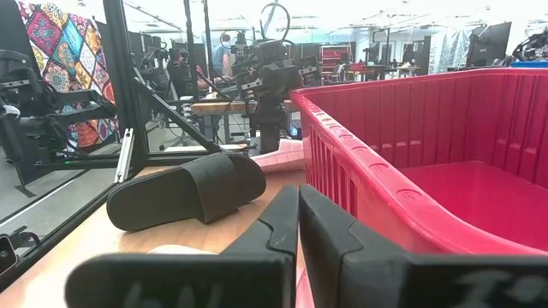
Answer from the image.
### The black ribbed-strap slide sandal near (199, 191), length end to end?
10in

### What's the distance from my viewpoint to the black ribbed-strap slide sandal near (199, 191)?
18in

